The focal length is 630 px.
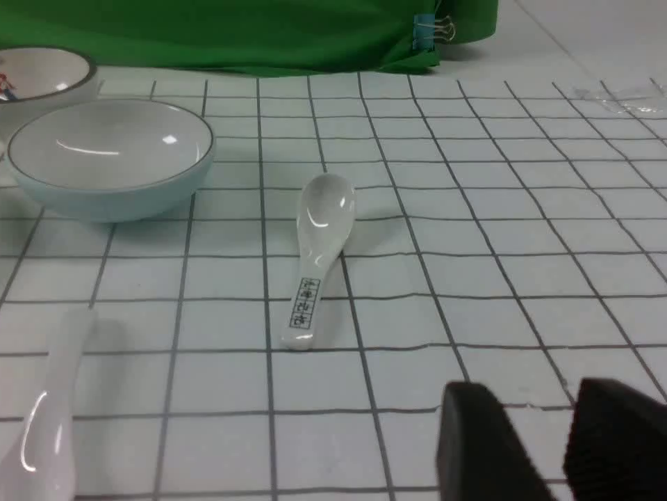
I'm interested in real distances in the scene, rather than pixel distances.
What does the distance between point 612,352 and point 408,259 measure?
0.406 feet

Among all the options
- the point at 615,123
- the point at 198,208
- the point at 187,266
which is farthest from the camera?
the point at 615,123

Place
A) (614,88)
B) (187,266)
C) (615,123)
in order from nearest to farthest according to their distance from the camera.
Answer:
(187,266) < (615,123) < (614,88)

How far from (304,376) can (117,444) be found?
0.092 meters

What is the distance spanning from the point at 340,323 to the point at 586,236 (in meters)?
0.192

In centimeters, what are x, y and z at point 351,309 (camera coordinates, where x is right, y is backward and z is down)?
(1.0, -35.3, 3.3)

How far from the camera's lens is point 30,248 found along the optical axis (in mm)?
375

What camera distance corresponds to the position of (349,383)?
1.013 ft

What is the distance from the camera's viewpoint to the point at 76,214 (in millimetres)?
367

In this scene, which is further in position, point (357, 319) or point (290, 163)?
point (290, 163)

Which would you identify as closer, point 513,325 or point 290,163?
point 513,325

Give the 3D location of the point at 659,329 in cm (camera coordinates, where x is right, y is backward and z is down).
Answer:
(18.0, -35.8, 4.4)

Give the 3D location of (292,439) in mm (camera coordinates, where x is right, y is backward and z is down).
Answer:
(-18, -280, 84)

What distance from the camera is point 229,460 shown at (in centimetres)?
26.8

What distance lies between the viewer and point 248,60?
0.618 metres

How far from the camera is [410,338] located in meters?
0.338

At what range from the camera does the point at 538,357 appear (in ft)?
1.094

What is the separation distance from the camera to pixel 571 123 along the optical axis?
0.576 m

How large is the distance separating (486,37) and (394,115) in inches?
7.44

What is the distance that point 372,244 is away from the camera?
0.405 m

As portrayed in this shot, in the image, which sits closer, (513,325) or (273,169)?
(513,325)

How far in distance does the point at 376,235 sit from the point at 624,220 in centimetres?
17.8

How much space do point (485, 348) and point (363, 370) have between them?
0.224 feet
